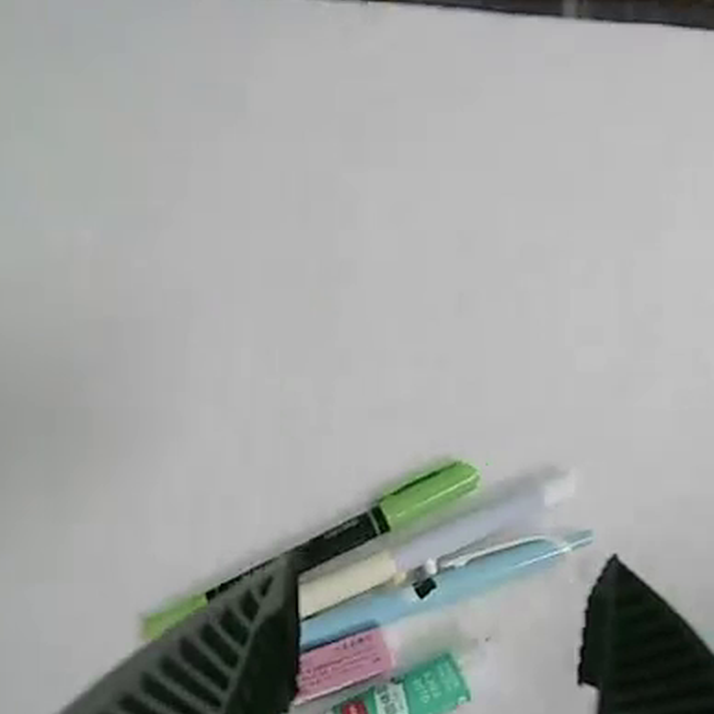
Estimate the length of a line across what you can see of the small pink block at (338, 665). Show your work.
Physical span ~ 1.6 cm
Edges: (331, 643), (346, 687)
Span in the image = sqrt((346 - 331)**2 + (687 - 643)**2) = 46 px
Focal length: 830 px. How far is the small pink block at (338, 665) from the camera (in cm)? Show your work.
Depth = focal length * physical span / span in the image = 830 * 1.6 / 46 = 28.9 cm
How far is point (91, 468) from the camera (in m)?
0.345
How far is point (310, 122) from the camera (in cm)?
39.4
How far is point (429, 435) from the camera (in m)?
0.343
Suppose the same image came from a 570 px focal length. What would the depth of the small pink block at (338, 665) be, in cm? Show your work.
Depth = focal length * physical span / span in the image = 570 * 1.6 / 46 = 19.8 cm
